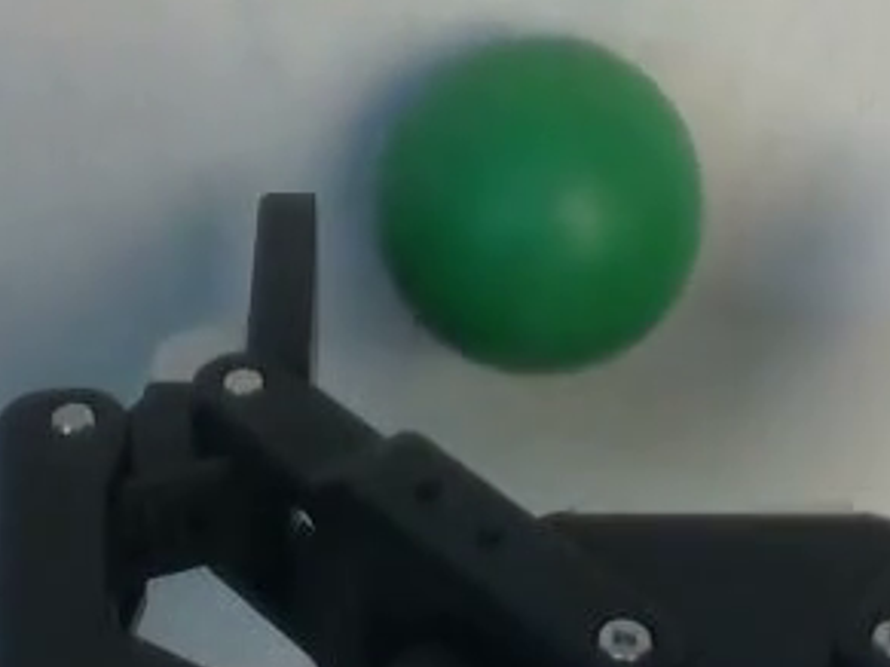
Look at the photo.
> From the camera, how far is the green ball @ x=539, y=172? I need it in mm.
The depth is 227 millimetres.
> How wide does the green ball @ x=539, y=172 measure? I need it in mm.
Something like 41 millimetres.
